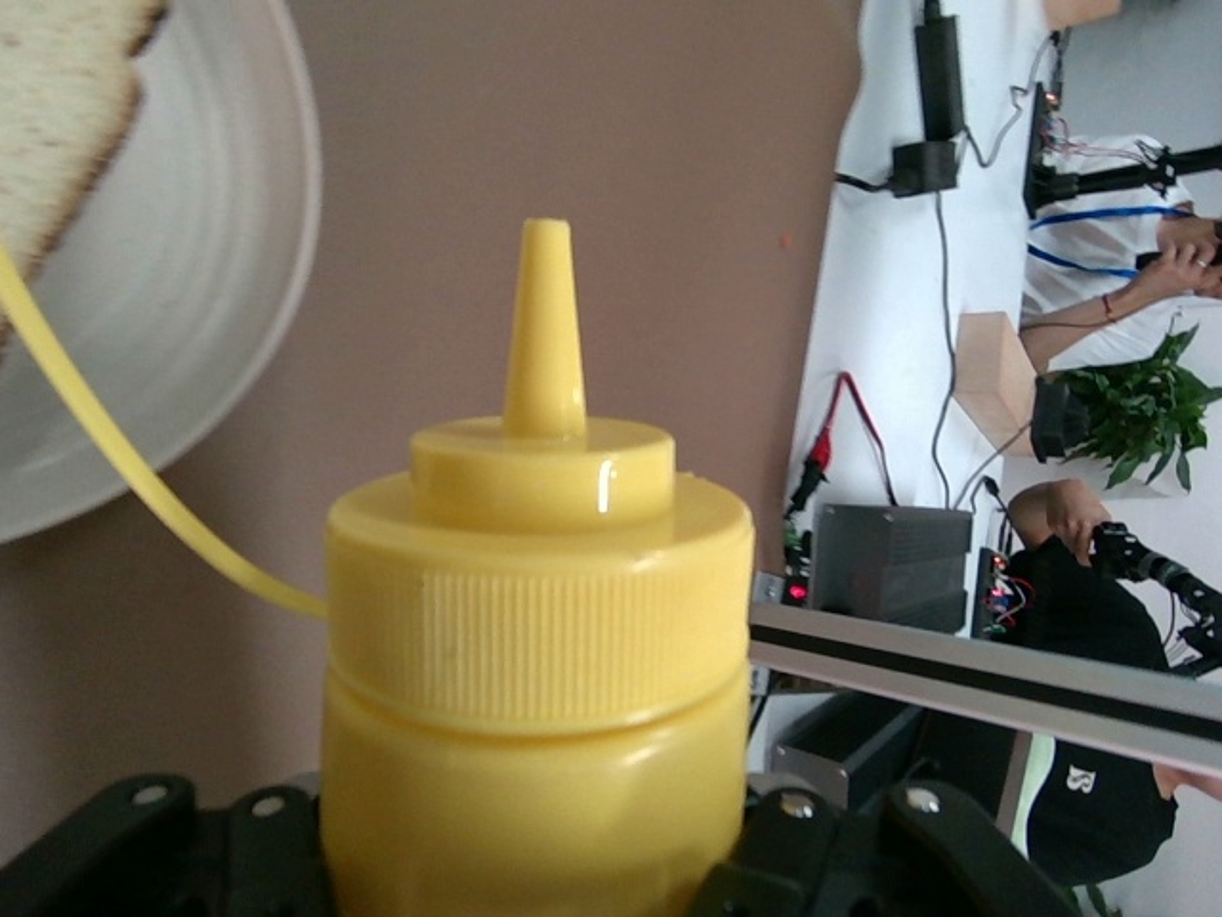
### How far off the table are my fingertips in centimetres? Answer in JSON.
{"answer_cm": 12.1}

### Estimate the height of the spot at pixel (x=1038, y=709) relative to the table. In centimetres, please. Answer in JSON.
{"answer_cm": 17.3}

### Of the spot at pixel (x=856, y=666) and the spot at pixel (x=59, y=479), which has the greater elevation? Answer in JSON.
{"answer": "spot at pixel (x=856, y=666)"}

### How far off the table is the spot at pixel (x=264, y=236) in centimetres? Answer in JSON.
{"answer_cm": 1.7}

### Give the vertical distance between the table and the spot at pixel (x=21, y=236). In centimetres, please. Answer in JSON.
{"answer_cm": 1.8}

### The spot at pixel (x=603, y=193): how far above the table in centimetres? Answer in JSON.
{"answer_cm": 0.0}

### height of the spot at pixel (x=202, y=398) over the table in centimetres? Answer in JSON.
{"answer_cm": 2.2}

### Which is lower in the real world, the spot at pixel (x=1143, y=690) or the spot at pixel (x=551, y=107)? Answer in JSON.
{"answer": "spot at pixel (x=551, y=107)"}

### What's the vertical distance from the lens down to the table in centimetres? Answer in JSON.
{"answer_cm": 22.8}

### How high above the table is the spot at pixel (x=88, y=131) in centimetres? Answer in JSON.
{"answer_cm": 1.8}

